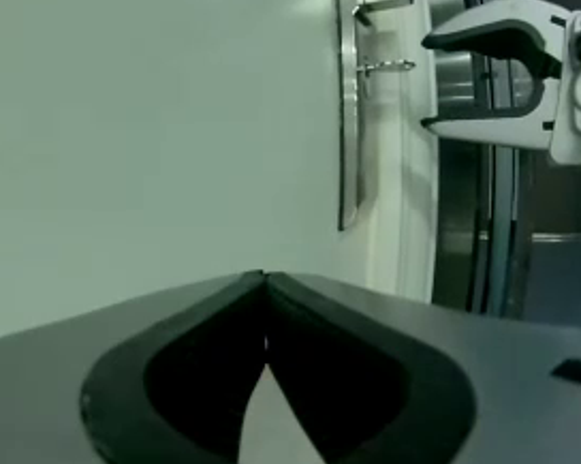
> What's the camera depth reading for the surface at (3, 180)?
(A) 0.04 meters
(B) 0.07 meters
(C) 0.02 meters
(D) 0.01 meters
B
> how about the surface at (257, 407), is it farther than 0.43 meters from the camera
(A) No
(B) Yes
A
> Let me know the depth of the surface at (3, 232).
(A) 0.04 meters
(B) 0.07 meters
B
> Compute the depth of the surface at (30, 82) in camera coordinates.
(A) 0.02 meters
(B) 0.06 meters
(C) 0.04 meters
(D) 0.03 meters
B
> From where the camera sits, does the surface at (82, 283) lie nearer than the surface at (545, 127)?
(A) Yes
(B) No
A
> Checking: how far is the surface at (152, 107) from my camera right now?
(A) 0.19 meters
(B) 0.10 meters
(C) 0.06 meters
B
